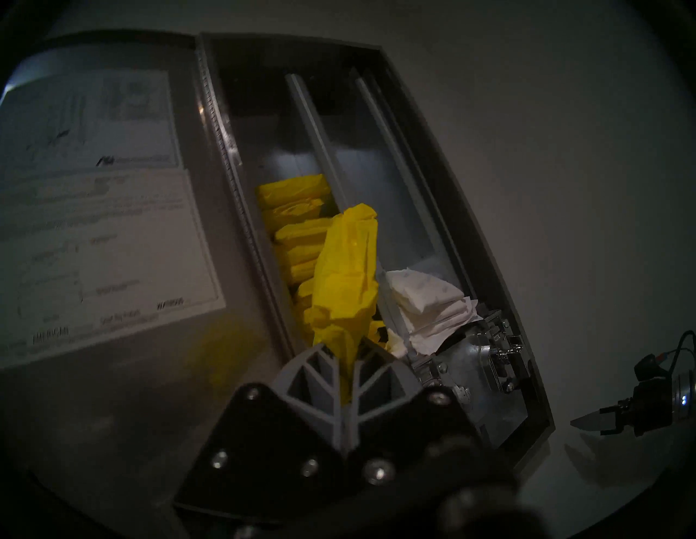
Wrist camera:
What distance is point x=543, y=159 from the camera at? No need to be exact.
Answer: 51 cm
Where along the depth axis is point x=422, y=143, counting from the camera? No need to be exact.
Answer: 37 cm
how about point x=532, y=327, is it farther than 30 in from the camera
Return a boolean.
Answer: false
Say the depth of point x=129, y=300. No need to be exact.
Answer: 17 cm
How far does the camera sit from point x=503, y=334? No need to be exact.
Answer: 32 cm
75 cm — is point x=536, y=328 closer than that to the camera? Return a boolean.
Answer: true
